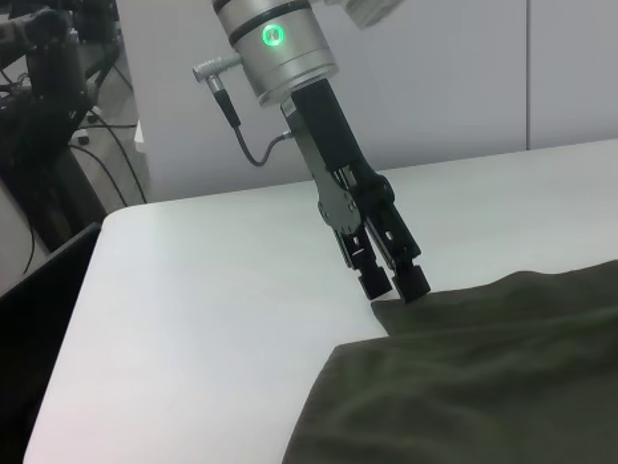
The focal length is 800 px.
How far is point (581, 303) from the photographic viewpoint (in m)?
0.525

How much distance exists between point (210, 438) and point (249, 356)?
7.9 cm

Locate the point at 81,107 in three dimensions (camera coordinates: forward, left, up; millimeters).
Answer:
(1605, 450, 248)

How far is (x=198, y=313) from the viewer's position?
583 mm

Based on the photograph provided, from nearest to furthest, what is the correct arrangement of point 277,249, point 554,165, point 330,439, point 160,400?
1. point 330,439
2. point 160,400
3. point 277,249
4. point 554,165

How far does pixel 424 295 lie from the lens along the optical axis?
56.0cm

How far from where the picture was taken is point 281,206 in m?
0.754

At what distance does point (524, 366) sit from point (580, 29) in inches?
18.49

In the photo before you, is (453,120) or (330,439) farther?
(453,120)

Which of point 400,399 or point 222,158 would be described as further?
point 222,158

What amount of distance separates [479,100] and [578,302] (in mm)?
356

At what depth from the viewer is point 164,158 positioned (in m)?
0.840

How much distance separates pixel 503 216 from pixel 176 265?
0.275m

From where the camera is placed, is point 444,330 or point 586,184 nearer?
point 444,330

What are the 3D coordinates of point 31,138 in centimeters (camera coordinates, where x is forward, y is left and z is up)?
(171.9, 58.6, 19.7)

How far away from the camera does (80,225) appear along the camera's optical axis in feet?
6.122

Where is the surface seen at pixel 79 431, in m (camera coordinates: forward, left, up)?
(0.471, 0.131, -0.113)

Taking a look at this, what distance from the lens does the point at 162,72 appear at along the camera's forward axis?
801mm

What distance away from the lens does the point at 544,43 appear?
2.664ft

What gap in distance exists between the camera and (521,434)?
414mm

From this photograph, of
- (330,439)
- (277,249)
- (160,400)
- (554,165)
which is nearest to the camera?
(330,439)

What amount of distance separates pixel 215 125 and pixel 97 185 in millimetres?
1247

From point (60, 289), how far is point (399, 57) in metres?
0.394
